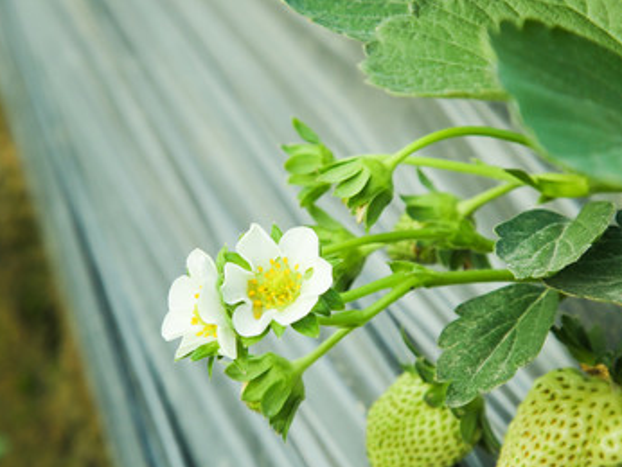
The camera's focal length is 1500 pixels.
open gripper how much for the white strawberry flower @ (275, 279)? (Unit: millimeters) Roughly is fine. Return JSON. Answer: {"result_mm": 23}
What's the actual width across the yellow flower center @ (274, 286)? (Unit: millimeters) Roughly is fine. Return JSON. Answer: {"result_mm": 12}
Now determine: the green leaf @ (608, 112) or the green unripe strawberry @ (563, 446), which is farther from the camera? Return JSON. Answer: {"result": "green unripe strawberry"}
